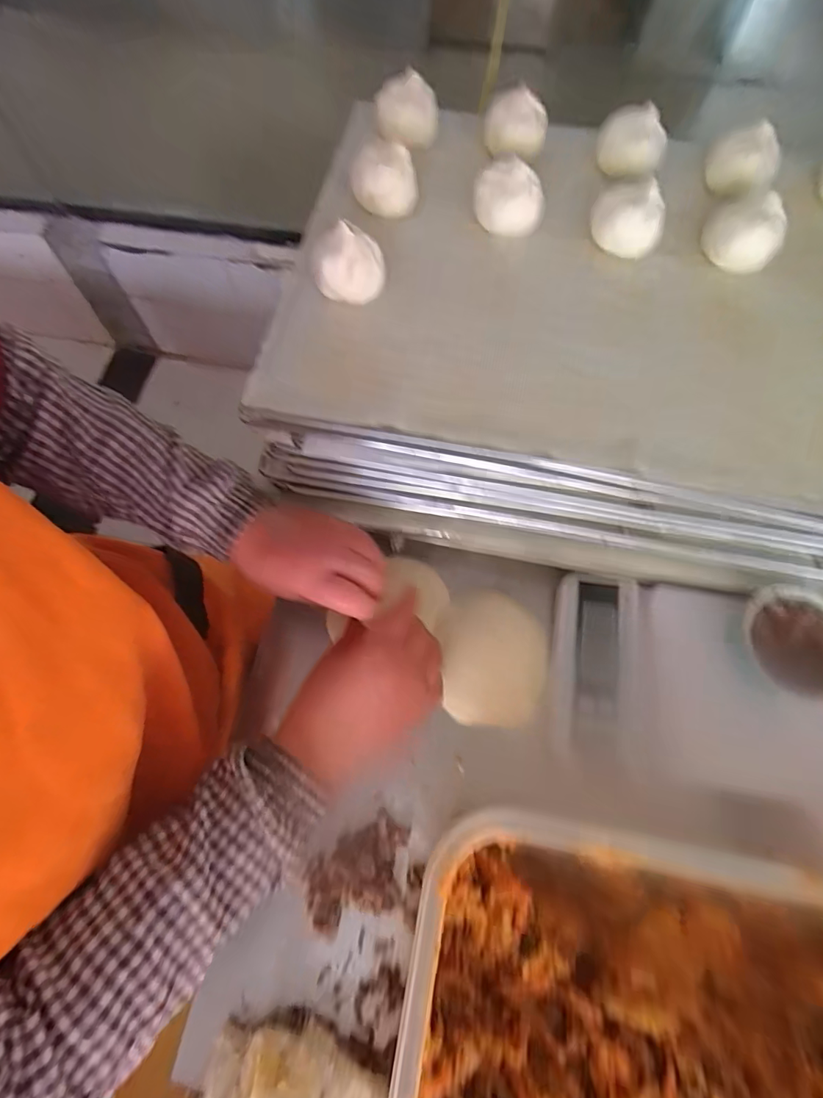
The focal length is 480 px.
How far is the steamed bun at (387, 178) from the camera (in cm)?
40.2
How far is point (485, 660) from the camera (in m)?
0.407
